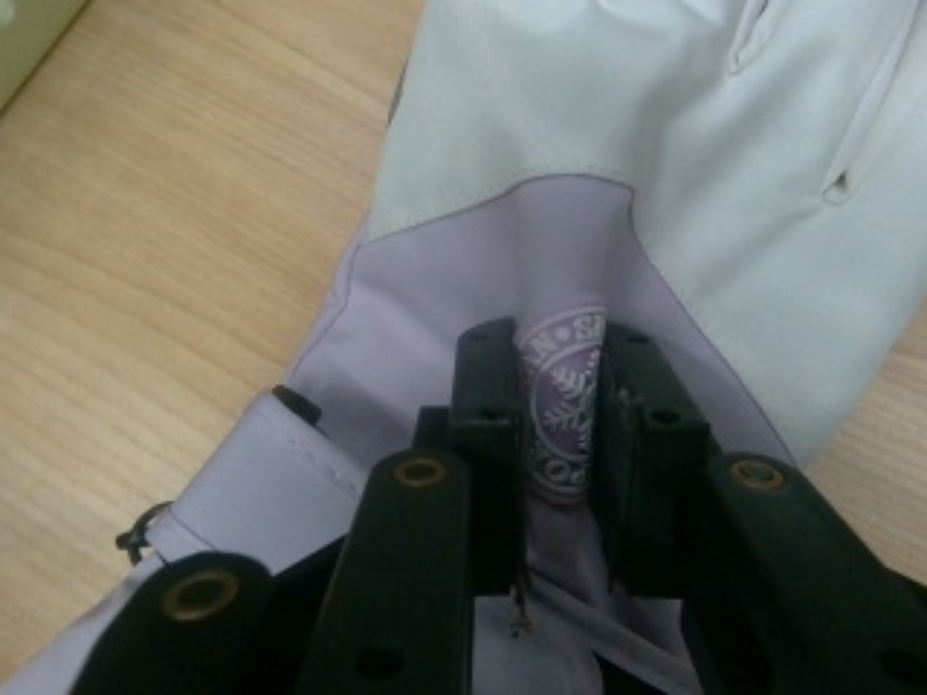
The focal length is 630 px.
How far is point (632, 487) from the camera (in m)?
0.075
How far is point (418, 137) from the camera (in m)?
0.107
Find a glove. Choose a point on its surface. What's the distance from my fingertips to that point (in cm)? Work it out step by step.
Where the fingertips would meet: at (538, 383), depth ≈ 11.2 cm
Glove: at (696, 169), depth ≈ 10.4 cm
Forward = object depth - fingertip depth = 10.4 - 11.2 = -0.8 cm
Right of the fingertips ≈ 2.6 cm
Down from the fingertips ≈ -3.6 cm
Distance = √(forward² + right² + down²) = √((-0.8)² + 2.6² + (-3.6)²) = 4.5 cm
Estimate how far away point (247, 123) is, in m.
0.196
